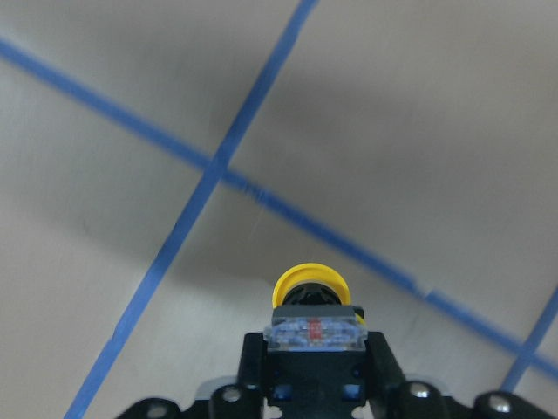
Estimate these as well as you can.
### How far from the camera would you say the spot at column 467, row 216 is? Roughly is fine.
26 cm

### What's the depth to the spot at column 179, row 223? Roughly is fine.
25 cm

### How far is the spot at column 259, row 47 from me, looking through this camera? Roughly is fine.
25 cm

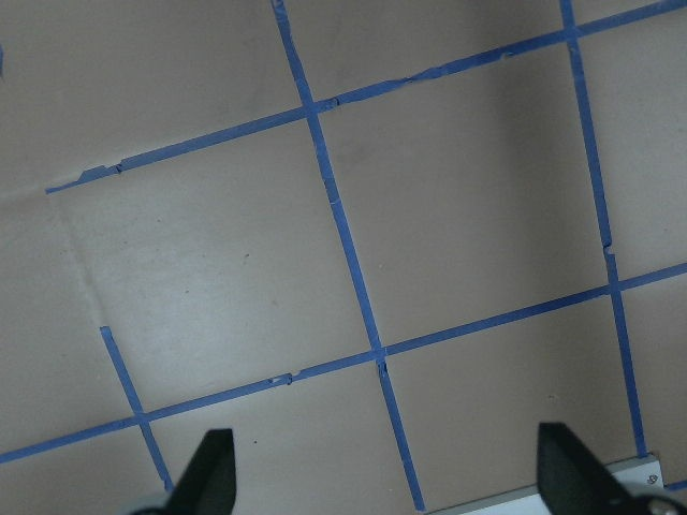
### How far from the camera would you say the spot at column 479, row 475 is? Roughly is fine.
54 cm

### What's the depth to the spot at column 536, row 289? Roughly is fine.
49 cm

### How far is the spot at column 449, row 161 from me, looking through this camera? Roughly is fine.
46 cm

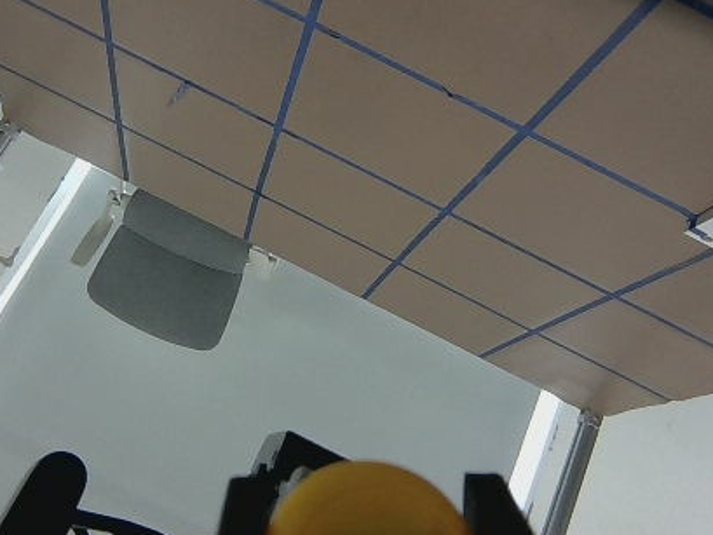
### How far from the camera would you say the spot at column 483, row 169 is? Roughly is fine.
90 cm

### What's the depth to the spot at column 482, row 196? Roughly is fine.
96 cm

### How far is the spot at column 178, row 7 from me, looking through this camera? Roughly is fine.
86 cm

